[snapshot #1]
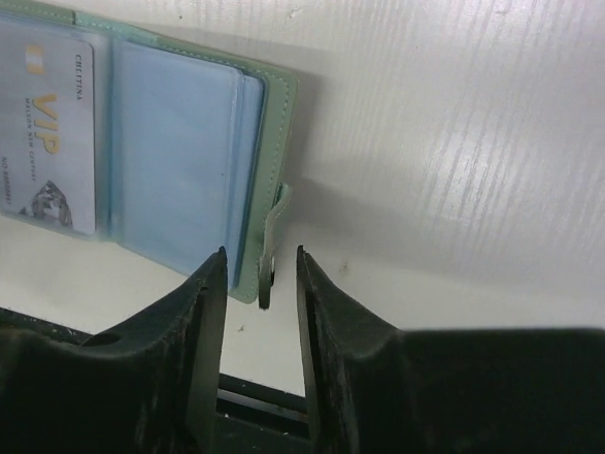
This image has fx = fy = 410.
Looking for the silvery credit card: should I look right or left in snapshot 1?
left

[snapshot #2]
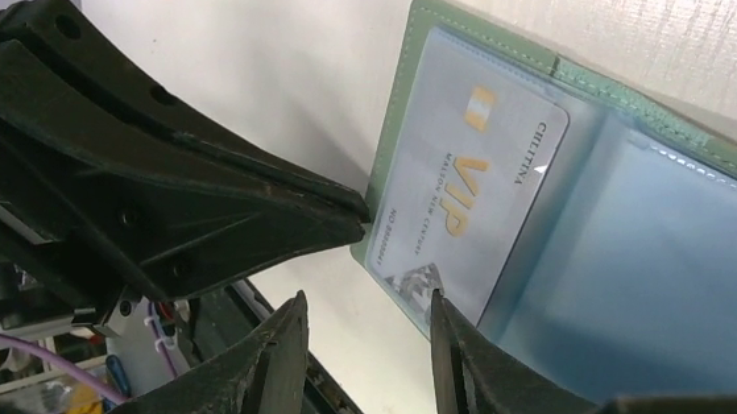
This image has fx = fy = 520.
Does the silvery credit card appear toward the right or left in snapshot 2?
right

